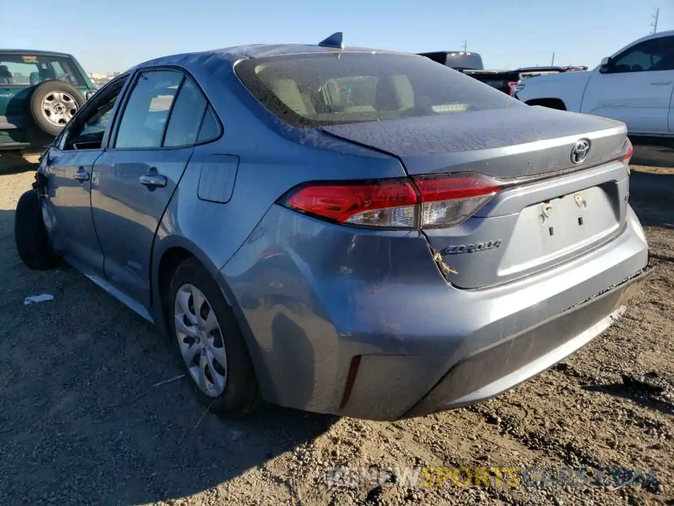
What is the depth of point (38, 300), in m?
4.139
